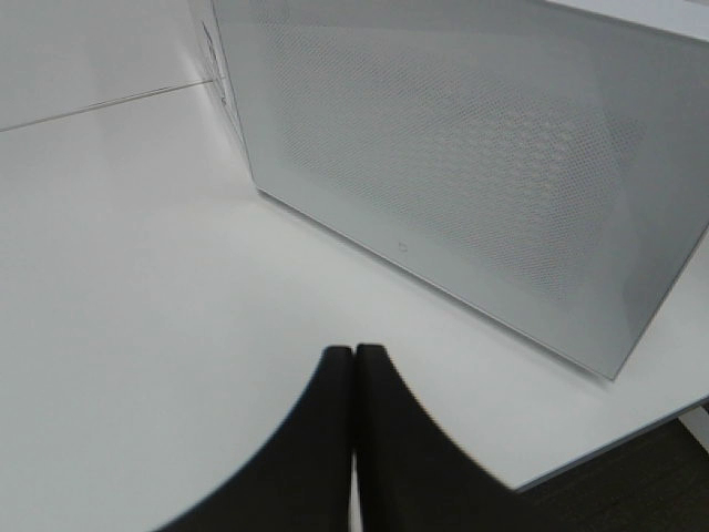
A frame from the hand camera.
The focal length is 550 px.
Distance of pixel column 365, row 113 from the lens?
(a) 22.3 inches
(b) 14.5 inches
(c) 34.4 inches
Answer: (b)
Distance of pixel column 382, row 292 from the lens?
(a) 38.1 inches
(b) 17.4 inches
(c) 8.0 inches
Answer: (b)
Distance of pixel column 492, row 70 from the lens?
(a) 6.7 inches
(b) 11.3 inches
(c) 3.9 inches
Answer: (b)
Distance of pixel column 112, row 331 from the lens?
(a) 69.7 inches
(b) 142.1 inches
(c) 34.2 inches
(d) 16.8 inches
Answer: (d)
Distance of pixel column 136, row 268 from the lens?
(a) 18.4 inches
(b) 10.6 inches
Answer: (a)
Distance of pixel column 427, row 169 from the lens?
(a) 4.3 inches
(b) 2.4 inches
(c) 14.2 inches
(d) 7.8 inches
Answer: (c)
